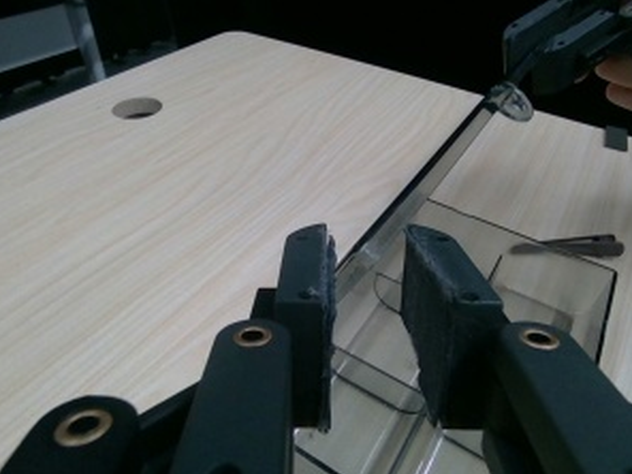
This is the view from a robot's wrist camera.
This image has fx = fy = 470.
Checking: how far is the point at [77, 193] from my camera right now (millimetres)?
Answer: ~373 mm
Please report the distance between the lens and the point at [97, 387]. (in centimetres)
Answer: ~24.6 cm
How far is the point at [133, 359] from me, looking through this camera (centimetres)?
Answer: ~26.0 cm
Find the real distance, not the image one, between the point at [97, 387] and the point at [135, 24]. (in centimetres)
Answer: ~217.8 cm
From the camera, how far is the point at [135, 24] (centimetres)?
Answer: ~204.9 cm
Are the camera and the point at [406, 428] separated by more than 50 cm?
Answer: no
